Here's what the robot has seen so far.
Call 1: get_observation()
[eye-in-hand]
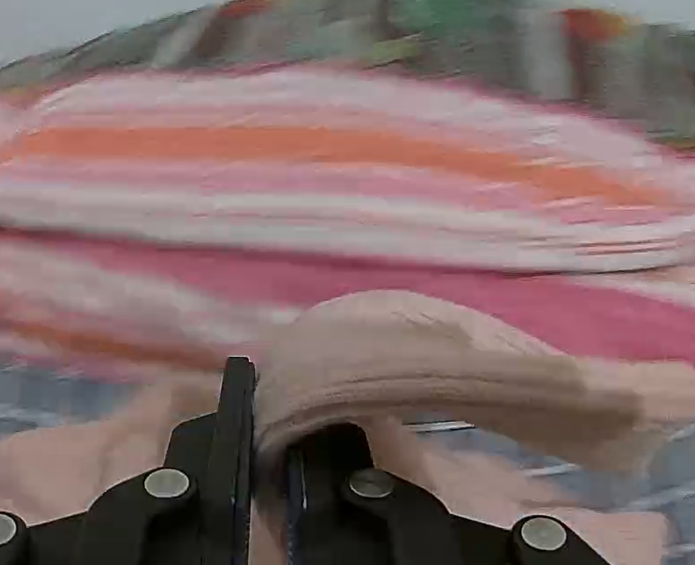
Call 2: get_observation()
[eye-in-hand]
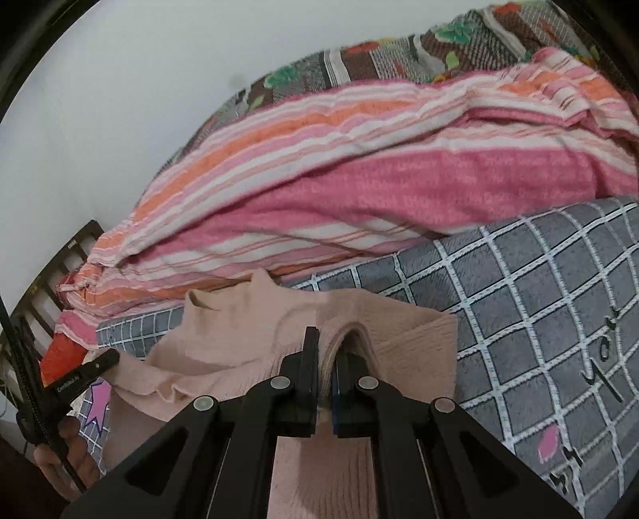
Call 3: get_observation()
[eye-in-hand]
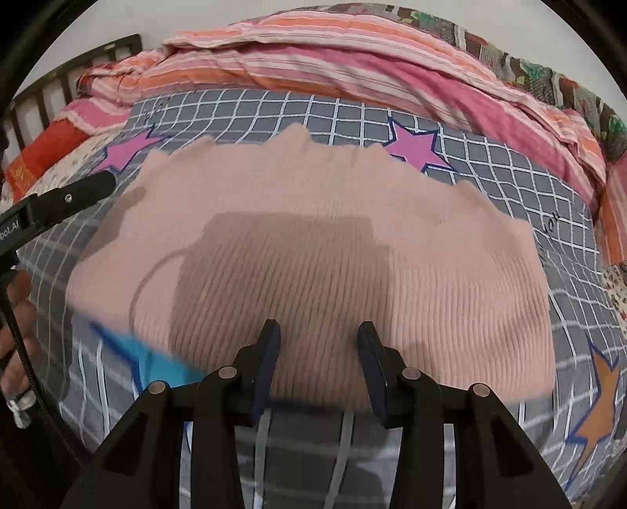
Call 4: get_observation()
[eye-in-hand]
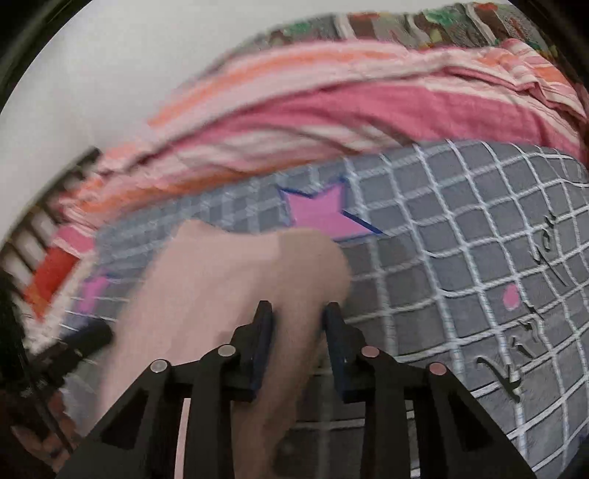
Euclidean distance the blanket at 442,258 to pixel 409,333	7.2 centimetres
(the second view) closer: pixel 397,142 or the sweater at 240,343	pixel 397,142
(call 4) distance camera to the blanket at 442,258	16.0 centimetres
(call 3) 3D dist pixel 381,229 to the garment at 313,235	4.9 centimetres
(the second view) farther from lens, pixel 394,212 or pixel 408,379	pixel 394,212
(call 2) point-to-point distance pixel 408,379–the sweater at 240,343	17.3 centimetres
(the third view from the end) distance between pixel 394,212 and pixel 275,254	13.3 centimetres
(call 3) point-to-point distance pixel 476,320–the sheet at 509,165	32.6 centimetres
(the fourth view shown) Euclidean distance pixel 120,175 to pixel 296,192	45.5 centimetres
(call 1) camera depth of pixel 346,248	30.6 centimetres
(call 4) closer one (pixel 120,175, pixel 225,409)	pixel 225,409
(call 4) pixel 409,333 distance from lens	13.1 centimetres
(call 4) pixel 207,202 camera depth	31.3 centimetres
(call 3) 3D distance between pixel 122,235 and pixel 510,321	27.8 centimetres
